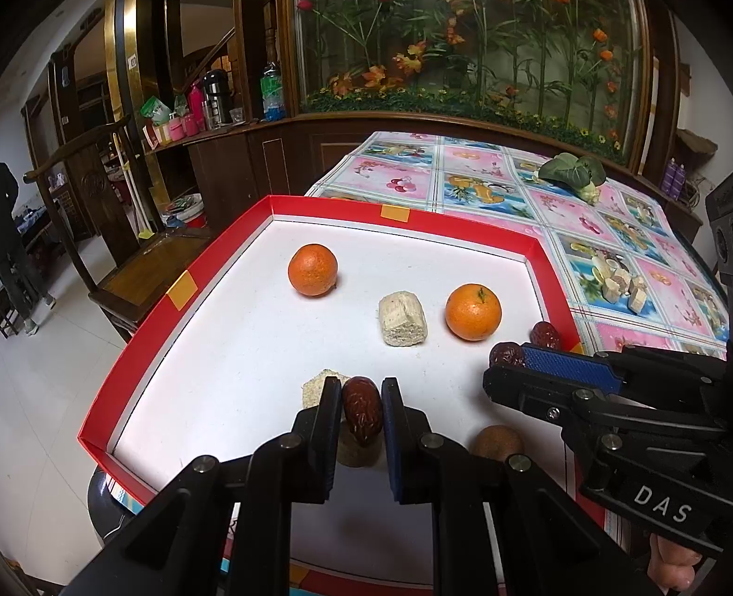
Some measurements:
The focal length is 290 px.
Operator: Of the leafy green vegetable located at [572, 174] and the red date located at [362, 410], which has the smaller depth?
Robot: The red date.
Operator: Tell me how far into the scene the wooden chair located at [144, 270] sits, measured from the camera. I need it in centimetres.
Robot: About 68.2 centimetres.
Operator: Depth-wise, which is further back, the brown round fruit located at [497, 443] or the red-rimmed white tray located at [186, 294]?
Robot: The red-rimmed white tray.
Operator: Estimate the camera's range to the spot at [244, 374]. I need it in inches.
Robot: About 5.7 inches.
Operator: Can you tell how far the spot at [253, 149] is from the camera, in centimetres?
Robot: About 116.5 centimetres.
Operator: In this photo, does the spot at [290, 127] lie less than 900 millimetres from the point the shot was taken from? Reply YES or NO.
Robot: NO.
